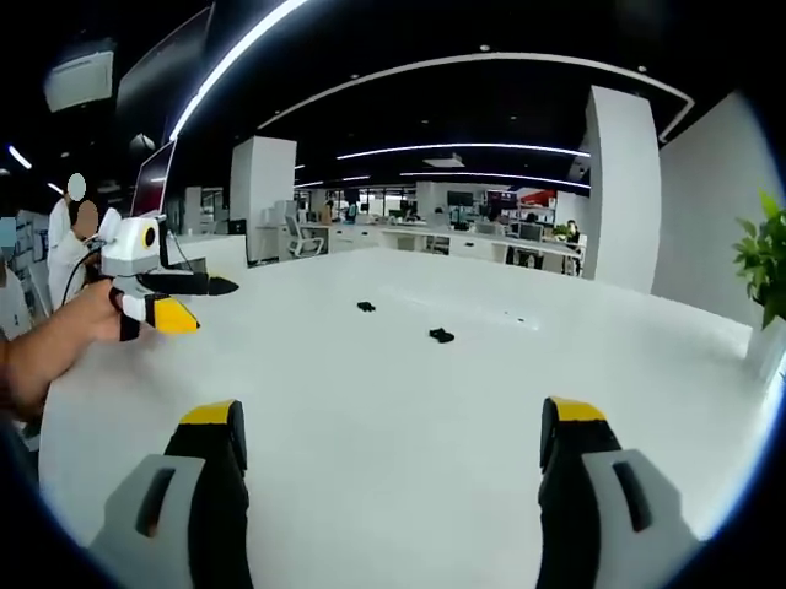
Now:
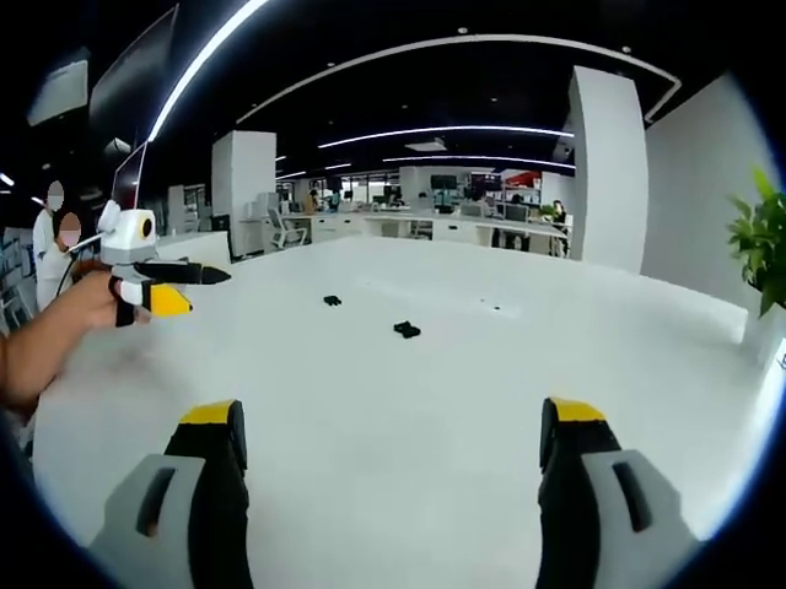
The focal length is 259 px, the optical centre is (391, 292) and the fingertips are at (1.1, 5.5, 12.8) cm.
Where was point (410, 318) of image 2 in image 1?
[442, 325]
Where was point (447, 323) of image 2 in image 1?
[474, 332]
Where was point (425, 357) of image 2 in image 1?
[448, 365]
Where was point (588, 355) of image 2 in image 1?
[601, 364]
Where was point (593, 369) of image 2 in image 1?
[604, 377]
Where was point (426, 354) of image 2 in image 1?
[450, 362]
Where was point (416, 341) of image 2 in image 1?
[445, 349]
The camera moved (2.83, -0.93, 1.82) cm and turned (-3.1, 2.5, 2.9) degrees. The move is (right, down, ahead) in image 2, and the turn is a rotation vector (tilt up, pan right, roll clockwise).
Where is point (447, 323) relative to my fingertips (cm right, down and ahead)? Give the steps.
Same point in image 1: (474, 332)
Lens distortion: too large to triangulate
Estimated depth ≈ 32.0 cm
Right of the camera = (x - centre x) · depth / focal length = (447 - 391) · 32.0 / 259 = 6.9 cm
Down from the camera = (y - centre y) · depth / focal length = (323 - 292) · 32.0 / 259 = 3.8 cm
From the fingertips = (right, down, depth) - fingertips = (6.9, 3.8, 32.0) - (1.1, 5.5, 12.8) = (5.8, -1.7, 19.2) cm
If I closed now, would that point be between the fingertips? no
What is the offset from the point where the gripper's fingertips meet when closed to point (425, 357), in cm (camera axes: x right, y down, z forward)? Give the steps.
Same point in image 1: (448, 365)
Lens distortion: too large to triangulate
Estimated depth ≈ 25.0 cm
Right of the camera ≈ 3.3 cm
Down from the camera ≈ 6.5 cm
From the fingertips = (right, down, depth) - fingertips = (3.3, 6.5, 25.0) - (1.1, 5.5, 12.8) = (2.2, 1.0, 12.2) cm
If I closed now, would that point be between the fingertips? no
